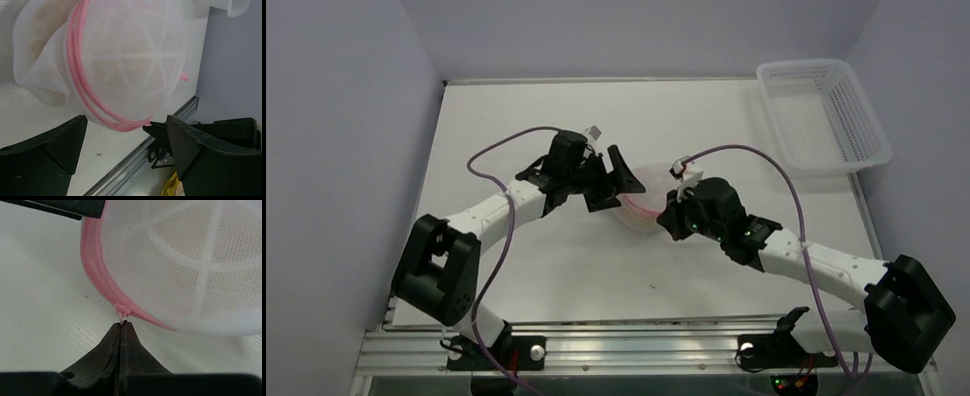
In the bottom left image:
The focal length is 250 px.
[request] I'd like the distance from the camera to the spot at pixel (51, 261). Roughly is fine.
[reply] It's 11 inches away.
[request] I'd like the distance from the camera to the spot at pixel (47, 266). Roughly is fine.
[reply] It's 11 inches away.
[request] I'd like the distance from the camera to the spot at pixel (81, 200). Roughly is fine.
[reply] It's 4 inches away.
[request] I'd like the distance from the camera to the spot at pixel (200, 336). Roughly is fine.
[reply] It's 9 inches away.
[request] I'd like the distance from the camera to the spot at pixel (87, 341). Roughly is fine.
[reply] It's 10 inches away.
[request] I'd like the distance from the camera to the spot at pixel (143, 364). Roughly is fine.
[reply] It's 3 inches away.
